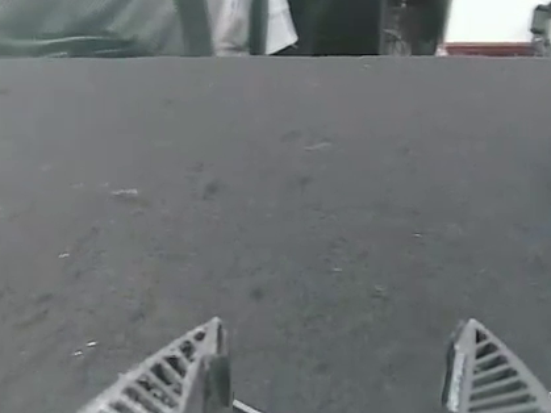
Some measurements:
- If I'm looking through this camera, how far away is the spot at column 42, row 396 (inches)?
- 9.7 in
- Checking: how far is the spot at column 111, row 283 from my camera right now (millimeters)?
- 286 mm
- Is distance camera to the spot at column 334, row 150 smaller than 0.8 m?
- yes
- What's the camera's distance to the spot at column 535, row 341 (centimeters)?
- 24.3 cm
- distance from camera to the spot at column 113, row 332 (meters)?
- 0.266 m
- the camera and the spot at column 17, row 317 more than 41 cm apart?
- no
